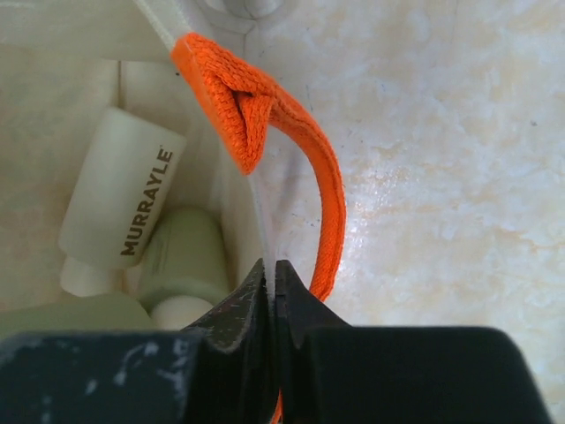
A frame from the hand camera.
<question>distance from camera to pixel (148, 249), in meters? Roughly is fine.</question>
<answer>0.28 meters.</answer>
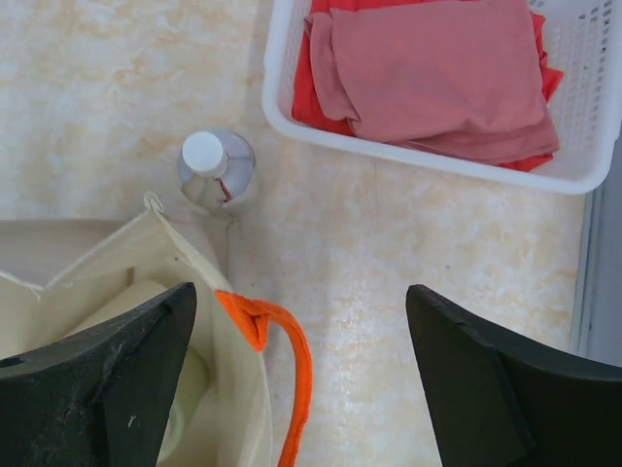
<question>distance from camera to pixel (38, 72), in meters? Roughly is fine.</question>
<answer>0.43 meters.</answer>
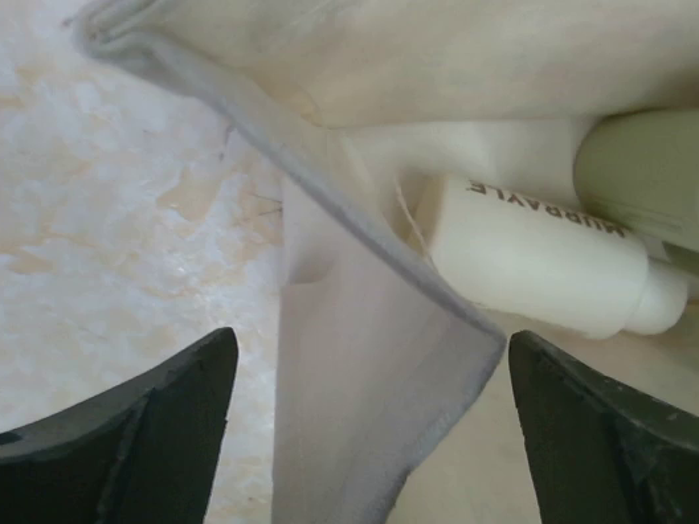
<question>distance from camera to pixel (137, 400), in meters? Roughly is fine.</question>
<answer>0.09 meters.</answer>
